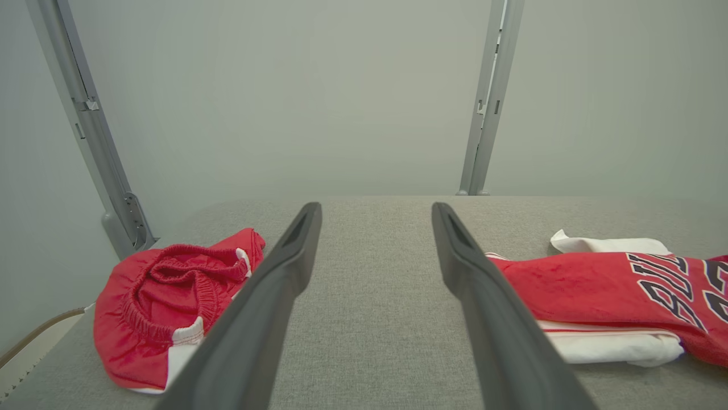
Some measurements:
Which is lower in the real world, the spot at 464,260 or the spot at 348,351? spot at 348,351
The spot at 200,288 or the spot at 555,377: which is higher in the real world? spot at 555,377
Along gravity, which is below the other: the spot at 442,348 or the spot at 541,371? spot at 442,348
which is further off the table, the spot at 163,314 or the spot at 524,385 spot at 524,385
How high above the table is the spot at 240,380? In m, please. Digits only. 0.172
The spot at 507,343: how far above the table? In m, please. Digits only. 0.176
